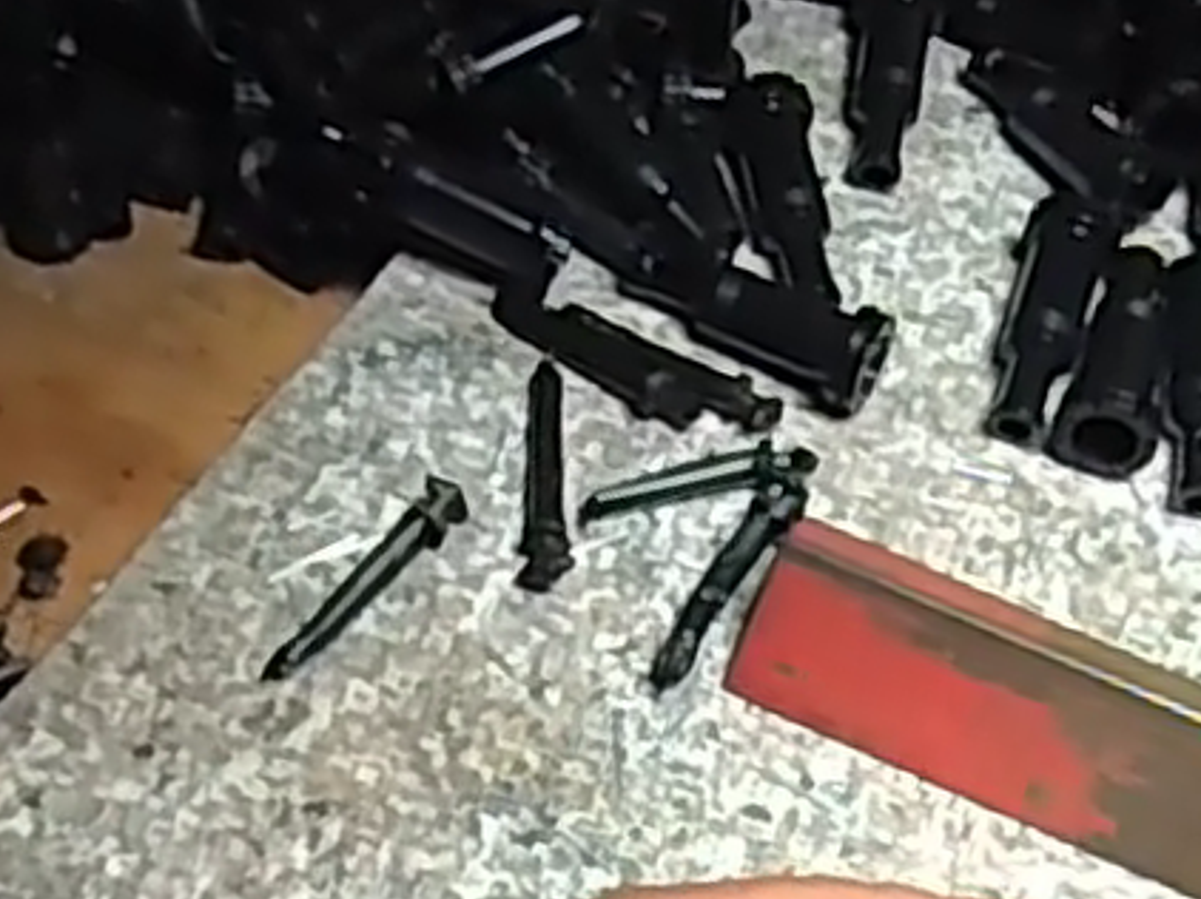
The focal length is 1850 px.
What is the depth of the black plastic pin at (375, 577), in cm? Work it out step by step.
Opposite edges: (452, 482), (278, 681)
Actual size ~ 5.7 cm
Size in pixels = sqrt((452 - 278)**2 + (681 - 482)**2) = 264 px
Distance = focal length * actual size / size in pixels = 1850 * 5.7 / 264 = 39.9 cm
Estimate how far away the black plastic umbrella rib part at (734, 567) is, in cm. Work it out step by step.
Opposite edges: (801, 477), (650, 683)
Actual size ~ 5.6 cm
Size in pixels = sqrt((801 - 650)**2 + (683 - 477)**2) = 255 px
Distance = focal length * actual size / size in pixels = 1850 * 5.6 / 255 = 40.6 cm
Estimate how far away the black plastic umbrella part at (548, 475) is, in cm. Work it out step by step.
Opposite edges: (554, 362), (543, 591)
Actual size ~ 5.2 cm
Size in pixels = sqrt((554 - 543)**2 + (591 - 362)**2) = 229 px
Distance = focal length * actual size / size in pixels = 1850 * 5.2 / 229 = 42.0 cm
